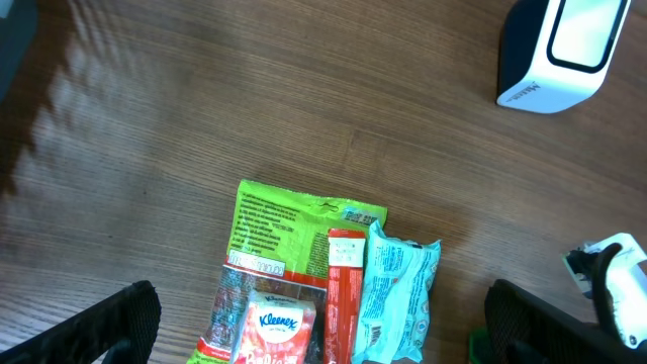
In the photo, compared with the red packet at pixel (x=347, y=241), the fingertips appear lower.
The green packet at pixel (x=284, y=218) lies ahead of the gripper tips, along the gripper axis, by 17 centimetres.
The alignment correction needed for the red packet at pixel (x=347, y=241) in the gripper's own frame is 2 centimetres right and 10 centimetres down.
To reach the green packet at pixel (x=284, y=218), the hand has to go left.
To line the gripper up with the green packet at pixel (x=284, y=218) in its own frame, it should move 3 centimetres left and 8 centimetres down.
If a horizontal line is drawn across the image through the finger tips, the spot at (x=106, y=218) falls above it.
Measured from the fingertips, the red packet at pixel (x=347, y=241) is 20 centimetres away.
